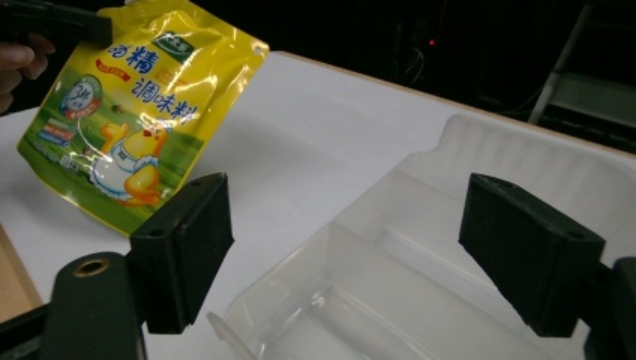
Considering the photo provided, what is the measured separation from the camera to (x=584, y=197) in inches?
8.68

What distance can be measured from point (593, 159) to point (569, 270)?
0.644 feet

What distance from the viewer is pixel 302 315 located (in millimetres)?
218

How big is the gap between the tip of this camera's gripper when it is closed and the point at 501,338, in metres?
0.109

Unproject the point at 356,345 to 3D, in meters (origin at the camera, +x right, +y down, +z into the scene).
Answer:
(0.024, 0.104, 0.203)

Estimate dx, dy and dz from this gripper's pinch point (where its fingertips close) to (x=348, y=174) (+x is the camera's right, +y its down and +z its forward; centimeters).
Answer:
(2.4, -1.2, 23.3)

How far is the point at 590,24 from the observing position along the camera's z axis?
48.30 inches

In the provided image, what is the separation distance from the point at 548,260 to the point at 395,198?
18.8 centimetres

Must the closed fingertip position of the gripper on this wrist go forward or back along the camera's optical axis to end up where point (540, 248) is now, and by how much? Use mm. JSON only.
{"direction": "back", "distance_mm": 41}

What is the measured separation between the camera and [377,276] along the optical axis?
0.634 feet

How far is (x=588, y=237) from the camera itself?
66 millimetres

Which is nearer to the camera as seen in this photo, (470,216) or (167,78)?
(470,216)

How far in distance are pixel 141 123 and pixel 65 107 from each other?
0.070m

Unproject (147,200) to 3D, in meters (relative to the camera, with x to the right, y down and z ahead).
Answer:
(-0.138, 0.017, 0.265)

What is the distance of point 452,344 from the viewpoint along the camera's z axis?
17.9 centimetres

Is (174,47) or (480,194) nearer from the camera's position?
(480,194)

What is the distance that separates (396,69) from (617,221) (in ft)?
5.612

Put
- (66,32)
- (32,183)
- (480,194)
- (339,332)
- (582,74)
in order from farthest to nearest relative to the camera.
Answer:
(582,74)
(32,183)
(66,32)
(339,332)
(480,194)

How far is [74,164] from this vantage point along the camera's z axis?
0.866 feet

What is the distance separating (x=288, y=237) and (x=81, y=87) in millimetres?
218

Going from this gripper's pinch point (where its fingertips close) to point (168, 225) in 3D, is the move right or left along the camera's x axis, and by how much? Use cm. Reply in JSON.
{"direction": "left", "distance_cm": 4.0}

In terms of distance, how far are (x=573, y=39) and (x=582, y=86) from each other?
0.641 ft

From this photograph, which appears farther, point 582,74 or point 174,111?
point 582,74

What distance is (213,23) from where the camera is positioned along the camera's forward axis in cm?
28.6

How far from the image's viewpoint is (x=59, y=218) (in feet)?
0.963

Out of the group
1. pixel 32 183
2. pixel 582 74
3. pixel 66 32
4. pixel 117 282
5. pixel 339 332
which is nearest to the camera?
pixel 117 282

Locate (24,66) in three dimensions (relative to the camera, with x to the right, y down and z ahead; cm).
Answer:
(-25.0, -9.7, 27.7)
